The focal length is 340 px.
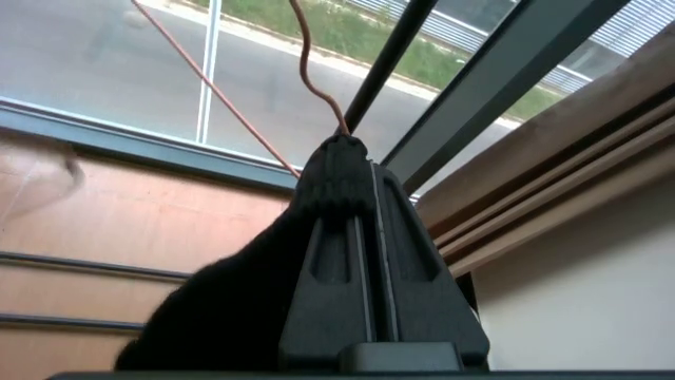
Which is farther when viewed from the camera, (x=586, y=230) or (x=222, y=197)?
(x=222, y=197)

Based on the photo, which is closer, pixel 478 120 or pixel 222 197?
pixel 478 120

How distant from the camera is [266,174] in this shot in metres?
1.35

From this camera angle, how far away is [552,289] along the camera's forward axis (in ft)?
3.22

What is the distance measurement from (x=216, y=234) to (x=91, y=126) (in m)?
0.58

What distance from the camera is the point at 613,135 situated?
2.443 ft

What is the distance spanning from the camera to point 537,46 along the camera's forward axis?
0.75m

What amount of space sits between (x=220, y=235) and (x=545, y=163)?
102.6cm

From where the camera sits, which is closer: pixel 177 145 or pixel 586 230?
pixel 586 230

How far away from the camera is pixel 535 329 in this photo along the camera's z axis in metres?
1.02

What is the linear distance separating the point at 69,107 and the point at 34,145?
0.17 metres

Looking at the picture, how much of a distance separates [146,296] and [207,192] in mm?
401

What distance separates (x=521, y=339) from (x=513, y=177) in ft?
1.70

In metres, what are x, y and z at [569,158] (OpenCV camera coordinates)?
(0.576, -0.079, 0.838)

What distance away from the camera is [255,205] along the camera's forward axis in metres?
1.31

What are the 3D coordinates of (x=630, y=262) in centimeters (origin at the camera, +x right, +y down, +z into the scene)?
(70.6, 17.2, 81.0)

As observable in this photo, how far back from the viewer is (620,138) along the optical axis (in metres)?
0.74

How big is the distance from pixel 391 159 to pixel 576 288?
68.9 cm

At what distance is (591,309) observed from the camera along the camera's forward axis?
880mm

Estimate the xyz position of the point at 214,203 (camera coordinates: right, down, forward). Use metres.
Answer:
(-0.442, 0.046, 1.247)

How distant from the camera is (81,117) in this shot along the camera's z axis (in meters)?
1.17
